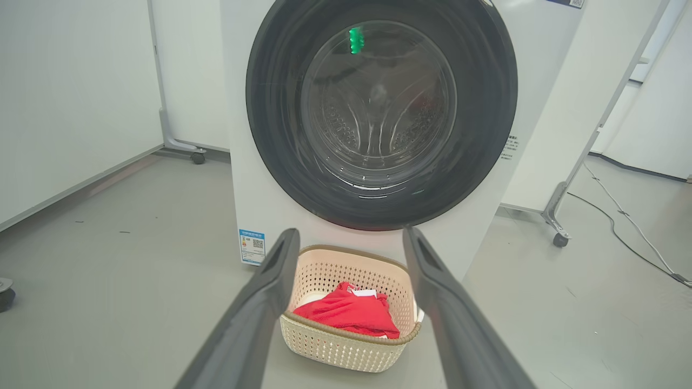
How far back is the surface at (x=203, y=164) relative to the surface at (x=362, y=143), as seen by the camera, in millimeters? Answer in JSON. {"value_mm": 618}
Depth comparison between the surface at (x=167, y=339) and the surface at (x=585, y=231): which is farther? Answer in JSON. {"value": "surface at (x=585, y=231)"}
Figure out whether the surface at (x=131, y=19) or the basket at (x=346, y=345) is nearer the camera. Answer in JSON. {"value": "basket at (x=346, y=345)"}
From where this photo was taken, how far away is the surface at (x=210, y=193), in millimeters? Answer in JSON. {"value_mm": 990}
